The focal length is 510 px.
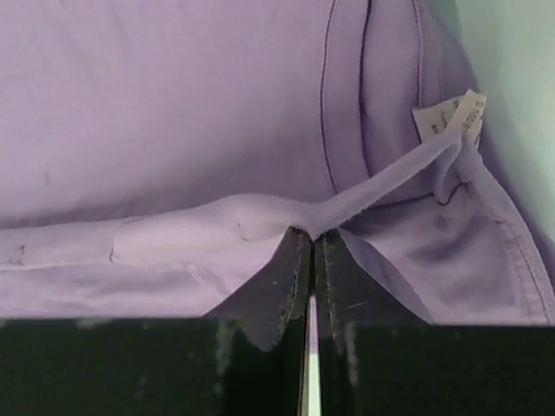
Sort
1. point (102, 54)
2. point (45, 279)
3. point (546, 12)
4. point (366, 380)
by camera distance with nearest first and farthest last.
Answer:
1. point (366, 380)
2. point (546, 12)
3. point (102, 54)
4. point (45, 279)

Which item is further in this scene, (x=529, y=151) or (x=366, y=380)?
(x=529, y=151)

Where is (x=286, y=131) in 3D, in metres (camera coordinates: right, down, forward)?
(0.005, -0.042, 0.276)

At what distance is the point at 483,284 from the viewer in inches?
8.73

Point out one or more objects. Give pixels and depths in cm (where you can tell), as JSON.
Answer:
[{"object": "white label", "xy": [451, 115], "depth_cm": 20.2}, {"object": "collar", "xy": [312, 223]}]

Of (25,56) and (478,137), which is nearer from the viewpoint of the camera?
(478,137)

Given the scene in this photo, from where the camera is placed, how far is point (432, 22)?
204 mm

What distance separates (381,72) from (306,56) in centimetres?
4.4

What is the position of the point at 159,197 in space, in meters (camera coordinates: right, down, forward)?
(-0.075, -0.007, 0.336)

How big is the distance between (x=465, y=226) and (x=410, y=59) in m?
0.077

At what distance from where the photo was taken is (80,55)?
327 mm

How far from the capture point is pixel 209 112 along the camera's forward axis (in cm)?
30.1

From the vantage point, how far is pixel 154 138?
328 millimetres

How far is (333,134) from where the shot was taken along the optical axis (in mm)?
255

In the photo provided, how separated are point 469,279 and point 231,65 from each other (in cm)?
16.7

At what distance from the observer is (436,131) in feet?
0.678

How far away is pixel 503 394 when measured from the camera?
3.1cm

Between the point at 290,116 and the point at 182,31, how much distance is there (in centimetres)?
7.8
